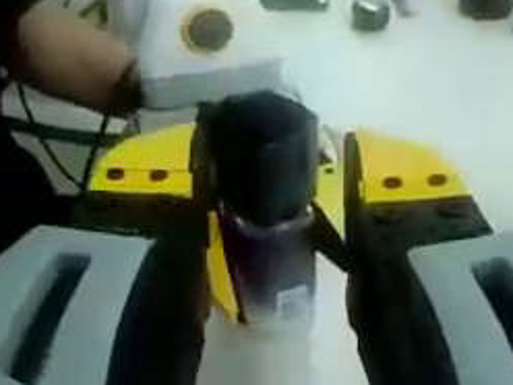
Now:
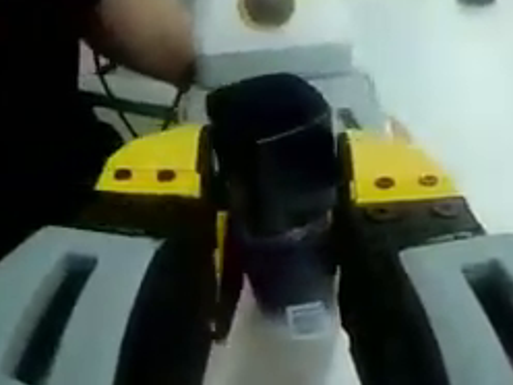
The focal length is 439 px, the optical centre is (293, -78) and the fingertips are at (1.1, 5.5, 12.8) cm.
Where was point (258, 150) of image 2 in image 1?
[255, 144]
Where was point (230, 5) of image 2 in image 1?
[175, 33]
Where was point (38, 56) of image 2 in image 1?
out of view
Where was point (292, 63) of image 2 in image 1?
[230, 81]
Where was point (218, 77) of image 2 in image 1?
[163, 99]
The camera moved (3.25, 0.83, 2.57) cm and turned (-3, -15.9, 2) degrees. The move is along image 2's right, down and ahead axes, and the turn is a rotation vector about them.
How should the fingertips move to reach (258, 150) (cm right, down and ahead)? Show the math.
In image 1: (255, 144)
Lens distortion: noticeable, but triangulation still works here
With the camera's turn undone = (255, 144) rotated by (3, 15.9, -2) degrees = (385, 118)
Parallax in x = 385 - 258 = 127 px
Pixels from centre = 385 - 293 = 92 px
Depth = (focal length * move right - pixels from centre * move ahead) / parallax = (439 * 3.25 - 92 * 2.57) / 127 = (1426.75 - 236.44) / 127 = 1190.31 / 127 = 9.4 cm
Right of the camera: about -0.8 cm
Down from the camera: about 5.4 cm
Offset = (right, down, depth) - fingertips = (-0.8, 5.4, 9.4) - (1.1, 5.5, 12.8) = (-1.9, -0.1, -3.4) cm
Would closing now pinch that exact spot? maybe
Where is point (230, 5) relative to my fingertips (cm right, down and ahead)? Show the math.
In image 1: (175, 33)
Lens distortion: small
With the camera's turn undone = (175, 33) rotated by (3, 15.9, -2) degrees = (304, 7)
Parallax in x = 304 - 230 = 74 px
Pixels from centre = 304 - 293 = 11 px
Depth = (focal length * move right - pixels from centre * move ahead) / parallax = (439 * 3.25 - 11 * 2.57) / 74 = (1426.75 - 28.27) / 74 = 1398.48 / 74 = 18.9 cm
Right of the camera = (x - centre x) * depth / focal length = (230 - 293) * 18.9 / 439 = -2.7 cm
Down from the camera = (y - centre y) * depth / focal length = (5 - (-78)) * 18.9 / 439 = 3.6 cm
Offset = (right, down, depth) - fingertips = (-2.7, 3.6, 18.9) - (1.1, 5.5, 12.8) = (-3.8, -1.9, 6.1) cm
Would closing now pinch that exact spot? no
